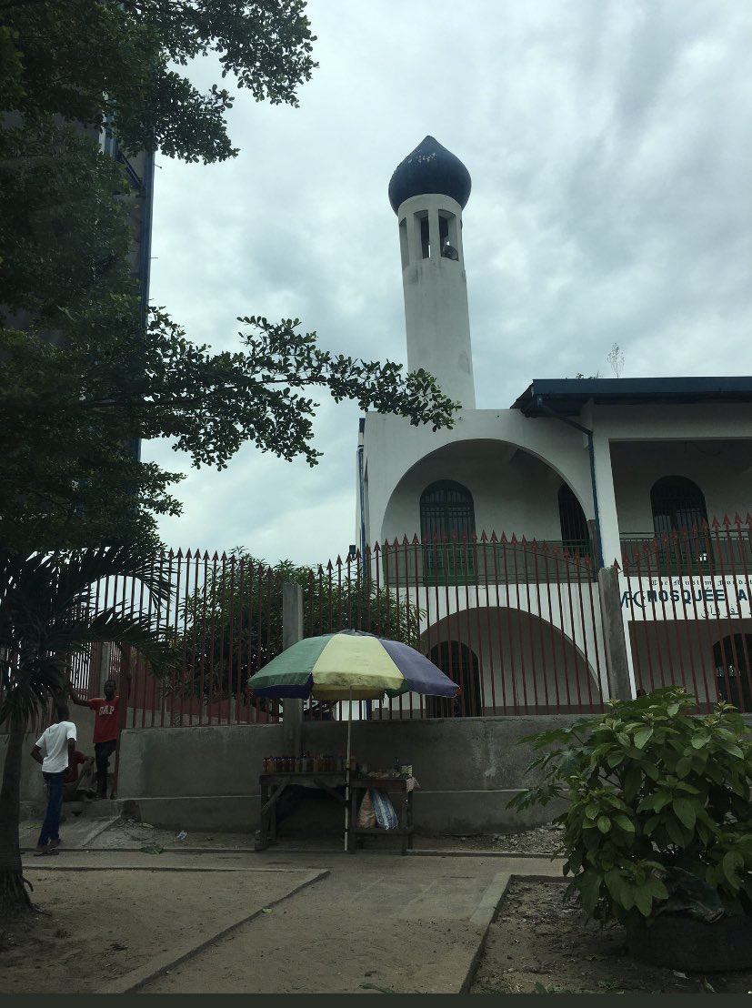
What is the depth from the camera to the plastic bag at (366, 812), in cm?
787.1
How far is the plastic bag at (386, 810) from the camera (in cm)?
786.7
